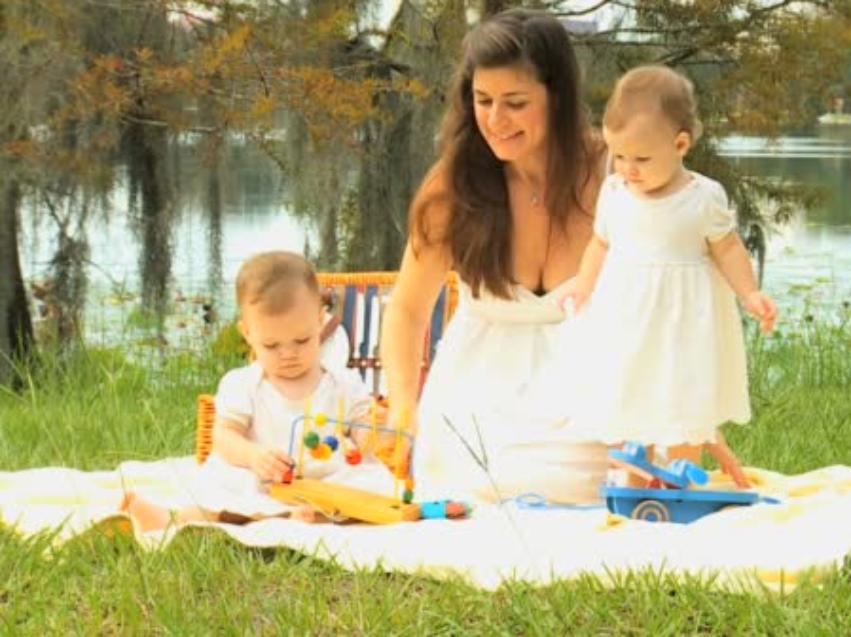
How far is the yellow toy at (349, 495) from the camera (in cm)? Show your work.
Edges: (283, 502), (412, 502)
Actual size ≈ 27.6 cm
Size in pixels = 412 - 283 = 129 px
Focal length ≈ 1550 px
Distance from the camera = focal length · actual size / size in pixels = 1550 · 27.6 / 129 = 331.6 cm
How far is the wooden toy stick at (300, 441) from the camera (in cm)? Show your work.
Edges: (309, 399), (297, 477)
Actual size ≈ 17.4 cm
Size in pixels = √((309 - 297)² + (477 - 399)²) = 79 px
Distance from the camera = focal length · actual size / size in pixels = 1550 · 17.4 / 79 = 341.4 cm
